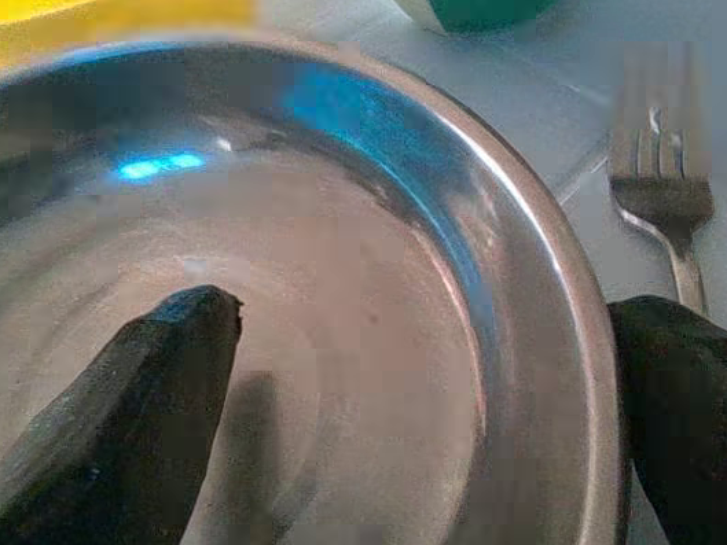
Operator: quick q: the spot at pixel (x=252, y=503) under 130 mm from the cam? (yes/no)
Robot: yes
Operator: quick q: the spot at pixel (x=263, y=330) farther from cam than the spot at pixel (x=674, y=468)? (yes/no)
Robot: yes
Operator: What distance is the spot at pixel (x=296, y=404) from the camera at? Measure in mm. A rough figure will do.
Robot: 115
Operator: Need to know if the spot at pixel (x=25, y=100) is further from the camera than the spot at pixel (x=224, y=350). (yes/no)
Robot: yes
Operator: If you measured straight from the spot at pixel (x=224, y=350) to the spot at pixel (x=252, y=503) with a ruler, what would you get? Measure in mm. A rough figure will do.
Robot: 33
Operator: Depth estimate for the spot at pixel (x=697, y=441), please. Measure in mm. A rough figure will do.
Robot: 70
